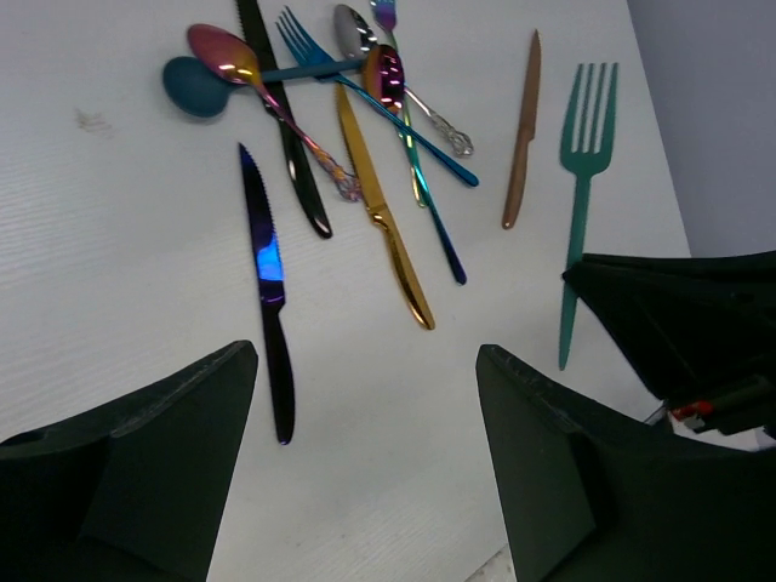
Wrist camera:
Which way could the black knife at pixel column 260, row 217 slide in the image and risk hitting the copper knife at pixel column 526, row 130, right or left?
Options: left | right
right
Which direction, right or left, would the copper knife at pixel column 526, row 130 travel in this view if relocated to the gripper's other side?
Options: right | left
left
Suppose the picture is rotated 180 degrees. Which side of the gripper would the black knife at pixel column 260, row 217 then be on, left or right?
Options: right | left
right
